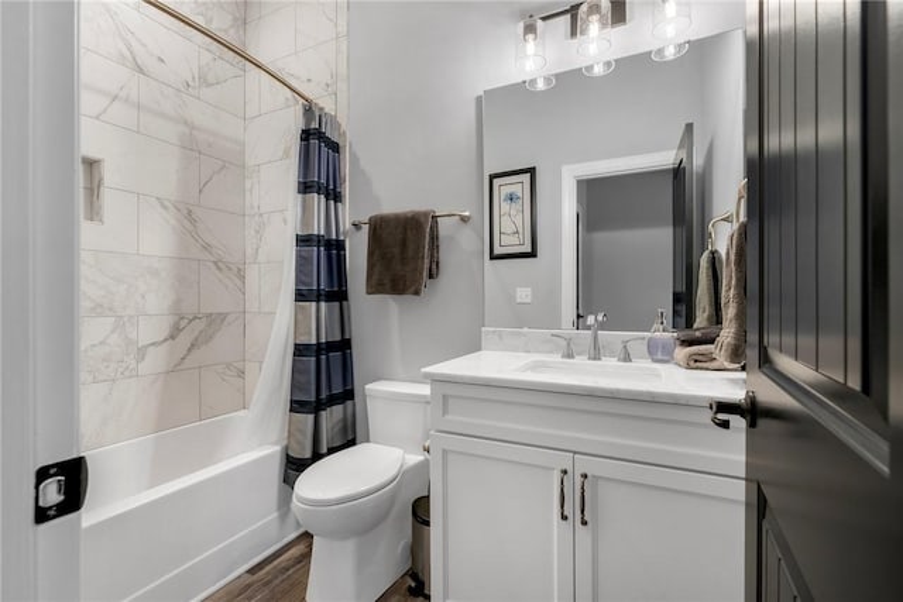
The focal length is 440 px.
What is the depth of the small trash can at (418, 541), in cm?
168.4
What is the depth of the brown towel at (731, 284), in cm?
118.6
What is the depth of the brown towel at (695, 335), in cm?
141.5
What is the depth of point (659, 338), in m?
1.57
